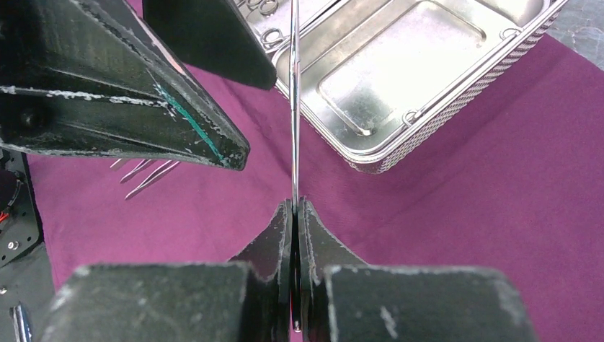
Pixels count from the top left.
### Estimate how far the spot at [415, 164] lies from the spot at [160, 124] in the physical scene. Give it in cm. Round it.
About 25 centimetres

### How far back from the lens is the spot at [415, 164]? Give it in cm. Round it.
About 31 centimetres

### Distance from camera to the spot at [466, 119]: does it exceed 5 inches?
Yes

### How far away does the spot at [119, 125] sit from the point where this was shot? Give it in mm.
About 113 millimetres

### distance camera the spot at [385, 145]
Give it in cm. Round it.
About 26 centimetres

